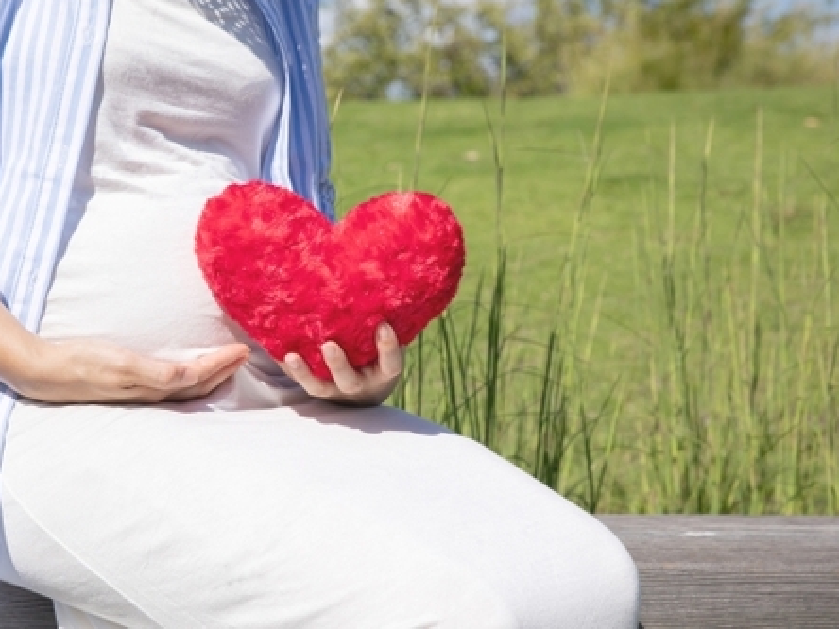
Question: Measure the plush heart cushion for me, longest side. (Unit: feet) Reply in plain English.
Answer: My estimate is 0.7ft.

